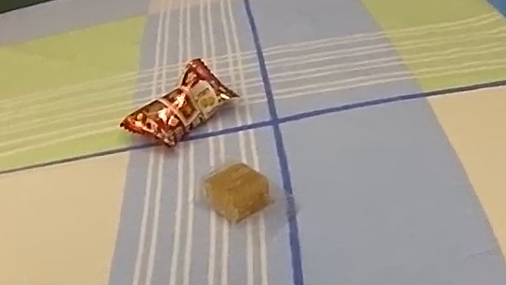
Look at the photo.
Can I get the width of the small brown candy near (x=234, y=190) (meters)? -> 0.025 m
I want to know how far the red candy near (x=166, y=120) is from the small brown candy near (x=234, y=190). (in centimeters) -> My estimate is 6.5 cm.
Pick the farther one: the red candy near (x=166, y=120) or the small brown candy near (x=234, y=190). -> Farther: the red candy
